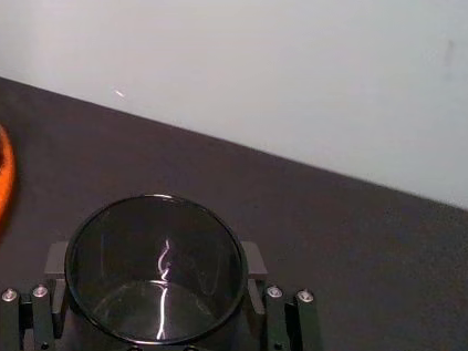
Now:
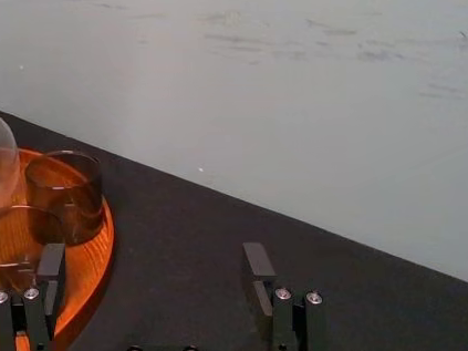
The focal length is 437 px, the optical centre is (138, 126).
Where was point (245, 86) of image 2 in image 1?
out of view
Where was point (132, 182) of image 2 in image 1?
[43, 114]
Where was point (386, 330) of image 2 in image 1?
[307, 247]
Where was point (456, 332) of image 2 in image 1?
[375, 240]
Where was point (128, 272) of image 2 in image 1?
[31, 214]
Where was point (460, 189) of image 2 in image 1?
[385, 93]
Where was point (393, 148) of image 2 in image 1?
[317, 53]
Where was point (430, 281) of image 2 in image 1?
[354, 191]
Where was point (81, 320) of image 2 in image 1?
out of view
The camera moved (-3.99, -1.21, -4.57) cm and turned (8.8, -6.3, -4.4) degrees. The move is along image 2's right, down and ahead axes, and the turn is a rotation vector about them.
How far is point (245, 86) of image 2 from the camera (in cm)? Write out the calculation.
Same point in image 1: out of view, so can't triangulate
Depth by eye ≈ 42.5 cm
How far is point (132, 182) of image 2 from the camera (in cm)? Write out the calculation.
Same point in image 1: (43, 114)
Lens distortion: small
With the camera's turn undone = (43, 114) rotated by (-8.8, 6.3, 4.4) degrees = (91, 176)
Disparity in x = 91 − 132 = -41 px
Pixels from centre = 91 − 138 = -47 px
Depth = (focal length × move right − pixels from centre × move ahead) / disparity = (437 × (-3.99) − (-47) × (-4.57)) / (-41) = (-1743.63 − 214.79) / (-41) = -1958.42 / (-41) = 47.8 cm
